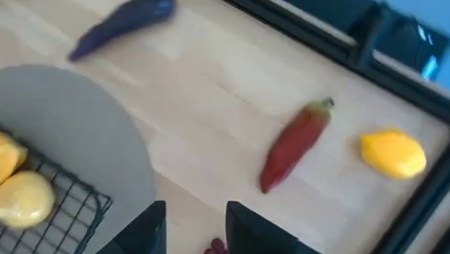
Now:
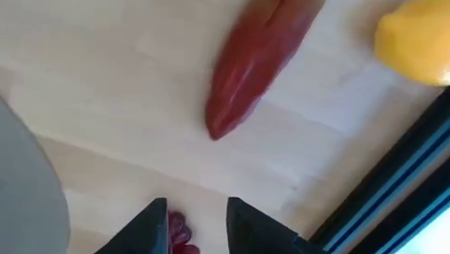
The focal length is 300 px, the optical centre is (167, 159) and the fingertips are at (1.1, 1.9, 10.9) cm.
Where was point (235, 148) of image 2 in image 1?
[278, 203]
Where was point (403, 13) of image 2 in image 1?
[373, 133]
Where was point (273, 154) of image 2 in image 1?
[302, 214]
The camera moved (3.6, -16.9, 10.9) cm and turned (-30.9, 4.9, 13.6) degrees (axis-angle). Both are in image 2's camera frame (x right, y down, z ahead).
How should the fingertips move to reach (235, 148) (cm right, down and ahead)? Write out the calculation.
Match in image 1: (278, 203)
Lens distortion: small
Corrected for the turn = (278, 203) rotated by (30.9, -4.9, -13.6) degrees = (245, 10)
Disparity in y = 10 - 148 = -138 px
Pixels from centre = 10 - 159 = -149 px
Depth = (focal length × move down - pixels from centre × move ahead) / disparity = (300 × (-16.9) - (-149) × 10.9) / (-138) = (-5070 - (-1624.1)) / (-138) = -3445.9 / (-138) = 25.0 cm
Right of the camera = (x - centre x) × depth / focal length = (235 - 167) × 25.0 / 300 = 5.7 cm
Down from the camera = (y - centre y) × depth / focal length = (148 - 159) × 25.0 / 300 = -0.9 cm
Offset = (right, down, depth) - fingertips = (5.7, -0.9, 25.0) - (1.1, 1.9, 10.9) = (4.6, -2.8, 14.1) cm
Between the fingers? no
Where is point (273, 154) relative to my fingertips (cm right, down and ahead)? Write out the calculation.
Match in image 1: (302, 214)
Lens distortion: small
Corrected for the turn = (302, 214) rotated by (30.9, -4.9, -13.6) degrees = (270, 16)
Disparity in y = 16 - 154 = -138 px
Pixels from centre = 16 - 159 = -143 px
Depth = (focal length × move down - pixels from centre × move ahead) / disparity = (300 × (-16.9) - (-143) × 10.9) / (-138) = (-5070 - (-1558.7)) / (-138) = -3511.3 / (-138) = 25.4 cm
Right of the camera = (x - centre x) × depth / focal length = (273 - 167) × 25.4 / 300 = 9.0 cm
Down from the camera = (y - centre y) × depth / focal length = (154 - 159) × 25.4 / 300 = -0.4 cm
Offset = (right, down, depth) - fingertips = (9.0, -0.4, 25.4) - (1.1, 1.9, 10.9) = (7.9, -2.3, 14.5) cm
Between the fingers? no
